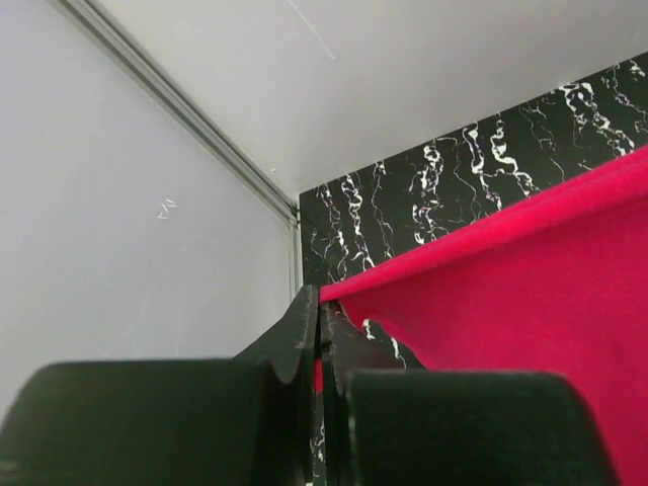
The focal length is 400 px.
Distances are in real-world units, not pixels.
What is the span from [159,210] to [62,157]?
12.6 cm

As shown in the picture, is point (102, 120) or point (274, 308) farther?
point (274, 308)

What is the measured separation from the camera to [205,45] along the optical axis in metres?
0.531

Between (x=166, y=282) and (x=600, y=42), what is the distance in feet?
2.296

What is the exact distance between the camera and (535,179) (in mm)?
583

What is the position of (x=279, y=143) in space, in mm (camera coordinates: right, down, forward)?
(-80, -181, 691)

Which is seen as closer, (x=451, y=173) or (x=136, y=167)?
(x=136, y=167)

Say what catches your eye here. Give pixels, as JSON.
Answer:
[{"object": "cloth", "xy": [527, 274]}]

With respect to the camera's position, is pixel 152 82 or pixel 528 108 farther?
pixel 528 108

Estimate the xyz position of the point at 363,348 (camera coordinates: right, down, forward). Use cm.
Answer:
(0.9, 2.3, 8.9)

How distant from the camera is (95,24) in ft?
1.551

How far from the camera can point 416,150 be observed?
0.718 meters

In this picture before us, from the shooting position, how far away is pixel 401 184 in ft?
2.286

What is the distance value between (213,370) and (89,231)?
0.438 metres

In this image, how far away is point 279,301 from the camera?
0.698 meters

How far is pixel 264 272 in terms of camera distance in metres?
0.685

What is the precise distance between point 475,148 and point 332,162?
0.252 metres

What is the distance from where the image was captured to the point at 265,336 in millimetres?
95
